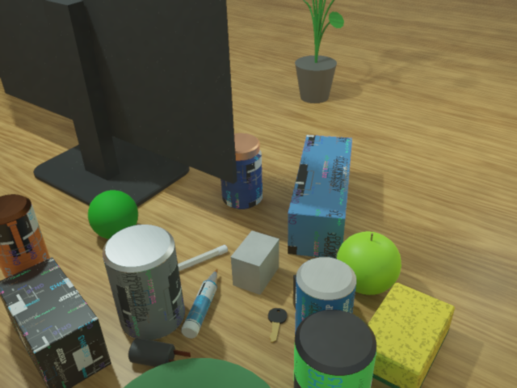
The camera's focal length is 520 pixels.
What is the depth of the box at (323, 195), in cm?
67.7
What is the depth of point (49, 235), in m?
0.730
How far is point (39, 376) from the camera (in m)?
0.541
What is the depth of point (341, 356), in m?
0.404
